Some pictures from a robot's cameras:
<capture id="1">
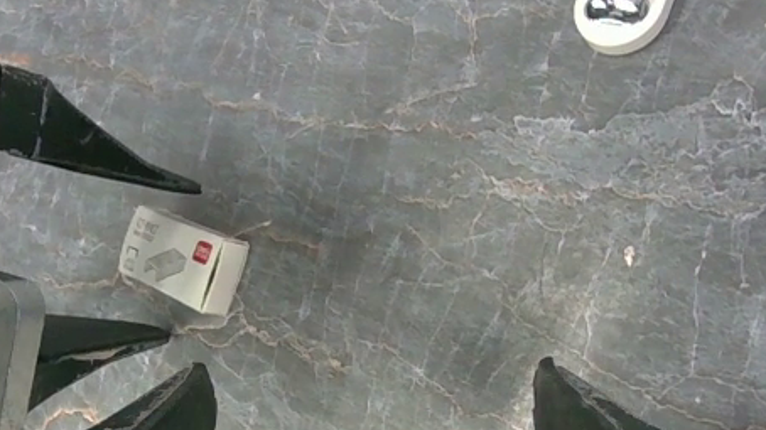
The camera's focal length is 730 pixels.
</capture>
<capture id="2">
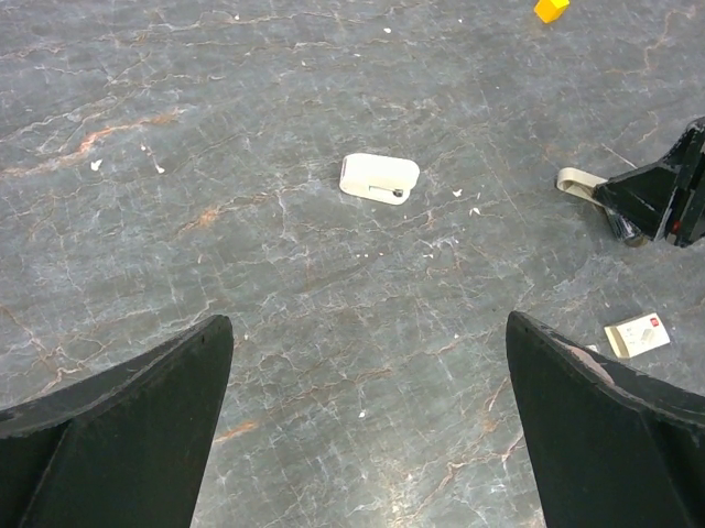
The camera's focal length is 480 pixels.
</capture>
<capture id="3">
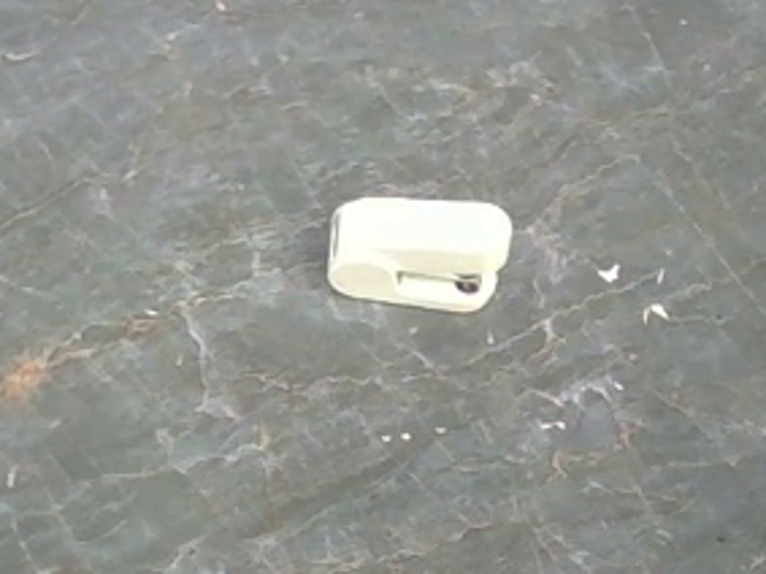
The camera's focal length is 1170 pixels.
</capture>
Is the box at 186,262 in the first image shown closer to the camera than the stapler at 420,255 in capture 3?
yes
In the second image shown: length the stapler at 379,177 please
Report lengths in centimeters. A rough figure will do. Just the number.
7
